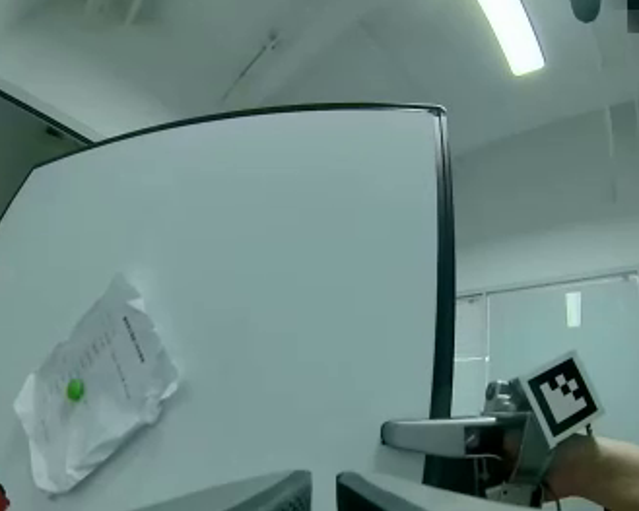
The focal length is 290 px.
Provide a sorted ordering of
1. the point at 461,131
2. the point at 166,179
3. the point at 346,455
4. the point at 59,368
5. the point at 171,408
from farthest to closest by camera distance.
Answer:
the point at 461,131
the point at 166,179
the point at 59,368
the point at 171,408
the point at 346,455

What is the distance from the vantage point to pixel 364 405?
25.6cm

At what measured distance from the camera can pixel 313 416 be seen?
25.7 cm

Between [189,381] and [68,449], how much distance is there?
0.670 feet

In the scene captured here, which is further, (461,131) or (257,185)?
(461,131)

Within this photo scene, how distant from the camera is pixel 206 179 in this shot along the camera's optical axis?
0.476 meters

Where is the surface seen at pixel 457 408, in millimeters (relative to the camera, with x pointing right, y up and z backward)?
(1021, -1084, -1803)

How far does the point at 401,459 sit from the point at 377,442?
0.028 m

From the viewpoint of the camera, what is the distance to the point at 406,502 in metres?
0.060

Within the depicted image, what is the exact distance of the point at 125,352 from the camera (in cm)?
32.1

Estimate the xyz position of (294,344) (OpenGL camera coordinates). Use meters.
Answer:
(-0.028, -0.095, -0.303)

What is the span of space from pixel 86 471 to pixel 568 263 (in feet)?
8.464

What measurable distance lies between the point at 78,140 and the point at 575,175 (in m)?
3.463

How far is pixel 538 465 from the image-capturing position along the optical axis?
0.536ft

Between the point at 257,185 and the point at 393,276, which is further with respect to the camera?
the point at 257,185

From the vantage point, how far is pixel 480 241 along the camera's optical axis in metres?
2.330

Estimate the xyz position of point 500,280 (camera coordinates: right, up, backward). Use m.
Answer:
(1.403, -0.146, -2.068)

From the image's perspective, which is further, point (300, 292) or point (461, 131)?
point (461, 131)

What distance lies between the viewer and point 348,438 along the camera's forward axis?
24.1 centimetres

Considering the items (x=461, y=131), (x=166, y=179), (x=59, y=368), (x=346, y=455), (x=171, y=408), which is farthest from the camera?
(x=461, y=131)

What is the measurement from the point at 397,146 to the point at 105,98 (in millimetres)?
2014

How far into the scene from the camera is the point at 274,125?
0.531m

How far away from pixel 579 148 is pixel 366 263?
2.838m
